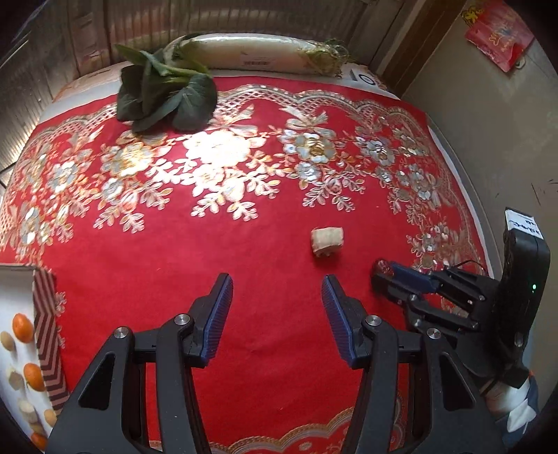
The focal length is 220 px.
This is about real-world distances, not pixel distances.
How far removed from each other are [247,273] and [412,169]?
0.952 feet

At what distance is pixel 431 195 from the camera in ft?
0.893

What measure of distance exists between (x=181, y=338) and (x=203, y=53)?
0.362 meters

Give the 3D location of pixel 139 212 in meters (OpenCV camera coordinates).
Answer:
(-0.129, -0.015, 0.173)

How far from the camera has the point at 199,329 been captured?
0.235ft

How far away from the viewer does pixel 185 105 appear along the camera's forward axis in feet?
0.670

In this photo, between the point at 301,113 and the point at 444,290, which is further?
the point at 301,113

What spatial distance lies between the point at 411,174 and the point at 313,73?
9.63 inches

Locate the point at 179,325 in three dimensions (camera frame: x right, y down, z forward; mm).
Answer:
(-38, 38, 72)

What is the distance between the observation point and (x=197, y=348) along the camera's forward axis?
0.066 meters

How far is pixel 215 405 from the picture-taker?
0.414 feet

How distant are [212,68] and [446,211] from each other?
0.452 meters

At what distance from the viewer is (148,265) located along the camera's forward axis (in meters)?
0.159

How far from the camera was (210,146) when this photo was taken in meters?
0.215

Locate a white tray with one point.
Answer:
(45, 342)

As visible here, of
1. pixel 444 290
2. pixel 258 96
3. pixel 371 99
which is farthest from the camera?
pixel 371 99

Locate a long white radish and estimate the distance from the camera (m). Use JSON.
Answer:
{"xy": [254, 52], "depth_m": 0.254}

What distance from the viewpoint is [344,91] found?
1.032 ft

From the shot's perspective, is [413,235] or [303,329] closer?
[303,329]
